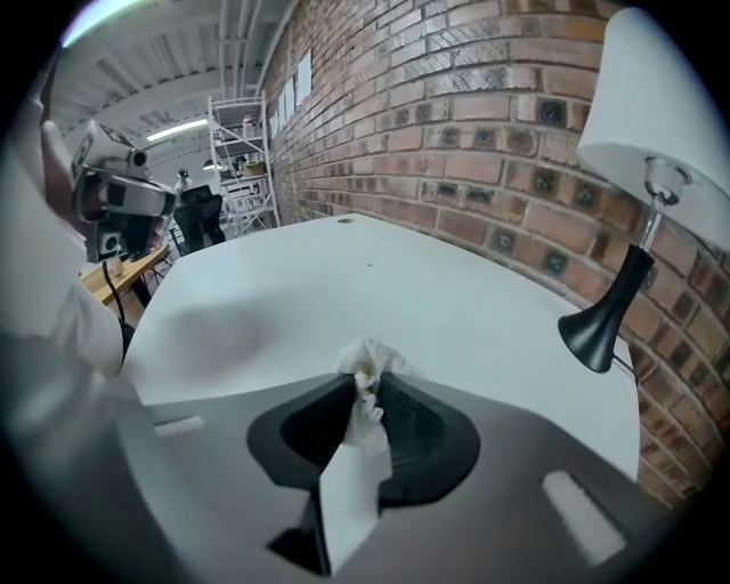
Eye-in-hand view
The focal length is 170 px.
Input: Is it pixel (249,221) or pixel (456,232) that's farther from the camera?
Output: pixel (249,221)
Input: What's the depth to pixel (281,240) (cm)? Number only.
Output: 39.2
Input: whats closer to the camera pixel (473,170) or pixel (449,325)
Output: pixel (449,325)
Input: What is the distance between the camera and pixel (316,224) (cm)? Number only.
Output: 50.5
